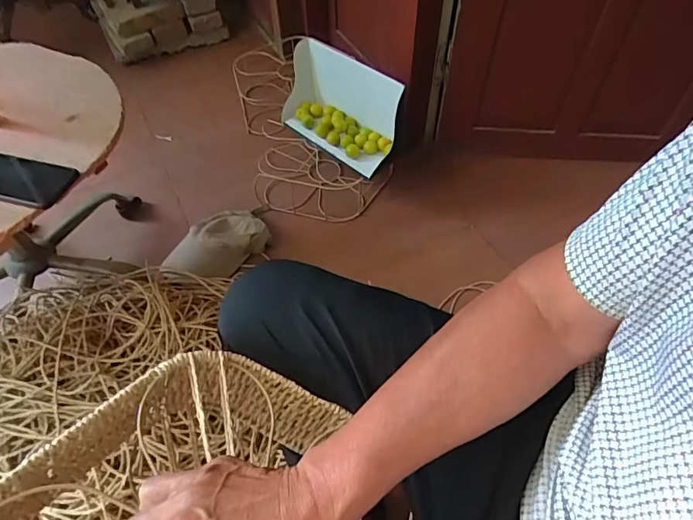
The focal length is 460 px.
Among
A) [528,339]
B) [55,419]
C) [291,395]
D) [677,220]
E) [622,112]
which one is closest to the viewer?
[677,220]

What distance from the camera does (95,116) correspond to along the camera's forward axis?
70.1 centimetres

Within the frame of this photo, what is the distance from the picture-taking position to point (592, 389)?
0.41 metres

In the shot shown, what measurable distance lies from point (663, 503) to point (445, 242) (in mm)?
812

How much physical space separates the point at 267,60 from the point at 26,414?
98.4cm

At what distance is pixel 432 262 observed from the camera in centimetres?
106.2

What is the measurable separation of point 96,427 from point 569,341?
1.248 ft

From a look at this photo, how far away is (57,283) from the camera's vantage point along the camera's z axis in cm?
88.7

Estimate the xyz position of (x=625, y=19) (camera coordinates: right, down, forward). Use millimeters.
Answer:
(583, -501, 964)

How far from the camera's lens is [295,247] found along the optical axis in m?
1.06

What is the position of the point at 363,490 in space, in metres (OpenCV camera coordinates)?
(0.012, 0.158, 0.316)

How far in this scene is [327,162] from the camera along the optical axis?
119.9 cm

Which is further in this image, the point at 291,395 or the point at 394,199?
the point at 394,199

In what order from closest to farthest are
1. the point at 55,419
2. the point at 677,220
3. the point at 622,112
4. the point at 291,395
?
the point at 677,220
the point at 291,395
the point at 55,419
the point at 622,112

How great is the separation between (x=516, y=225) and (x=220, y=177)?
0.72 m

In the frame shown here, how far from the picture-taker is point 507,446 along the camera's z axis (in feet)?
1.29

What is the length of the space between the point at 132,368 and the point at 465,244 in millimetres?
732

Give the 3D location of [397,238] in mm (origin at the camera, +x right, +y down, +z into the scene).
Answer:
(116, -48, 1048)

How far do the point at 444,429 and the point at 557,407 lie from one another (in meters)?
0.13

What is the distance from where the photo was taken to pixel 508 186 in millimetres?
1183

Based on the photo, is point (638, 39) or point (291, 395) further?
point (638, 39)

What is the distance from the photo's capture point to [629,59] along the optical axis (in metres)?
1.05
